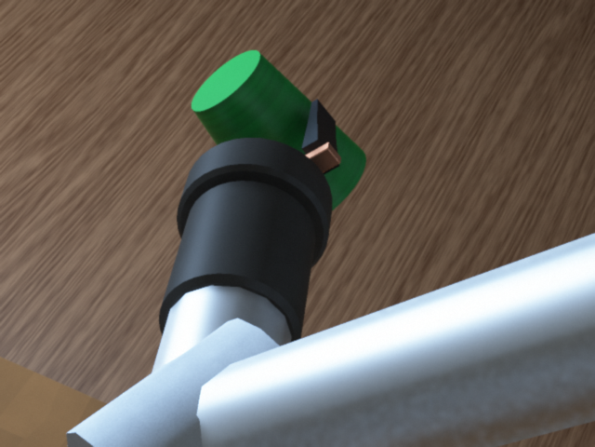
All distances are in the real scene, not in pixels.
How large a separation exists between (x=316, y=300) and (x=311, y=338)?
1801 millimetres

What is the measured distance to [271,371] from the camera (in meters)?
0.411

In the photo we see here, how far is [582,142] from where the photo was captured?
2.505 m

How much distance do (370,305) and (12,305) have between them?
0.718 meters

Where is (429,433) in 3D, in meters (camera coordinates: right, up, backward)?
(0.045, -0.071, -0.373)

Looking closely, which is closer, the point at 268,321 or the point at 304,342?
the point at 304,342

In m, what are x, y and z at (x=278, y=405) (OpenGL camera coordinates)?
(-0.007, -0.066, -0.401)

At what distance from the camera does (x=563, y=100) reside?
2.604m

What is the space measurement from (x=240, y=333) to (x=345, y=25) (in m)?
2.438

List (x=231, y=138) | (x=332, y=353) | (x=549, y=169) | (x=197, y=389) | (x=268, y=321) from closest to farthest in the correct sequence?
(x=332, y=353) < (x=197, y=389) < (x=268, y=321) < (x=231, y=138) < (x=549, y=169)

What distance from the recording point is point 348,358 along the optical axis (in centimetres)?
38.8

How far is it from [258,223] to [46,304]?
1773mm

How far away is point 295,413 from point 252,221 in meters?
0.148

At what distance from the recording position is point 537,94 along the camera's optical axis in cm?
262.1

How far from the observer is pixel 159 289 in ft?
7.357

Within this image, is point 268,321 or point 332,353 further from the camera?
point 268,321

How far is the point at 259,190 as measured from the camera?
0.544 metres

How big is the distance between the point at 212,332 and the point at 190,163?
6.696ft

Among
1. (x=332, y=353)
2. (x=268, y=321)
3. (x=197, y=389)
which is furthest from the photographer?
(x=268, y=321)

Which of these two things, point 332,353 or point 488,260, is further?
point 488,260

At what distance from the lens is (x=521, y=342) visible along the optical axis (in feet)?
1.141

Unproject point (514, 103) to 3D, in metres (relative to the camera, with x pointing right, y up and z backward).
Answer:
(0.511, 0.281, -2.600)

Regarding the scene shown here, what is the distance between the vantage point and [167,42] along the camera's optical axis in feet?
9.175
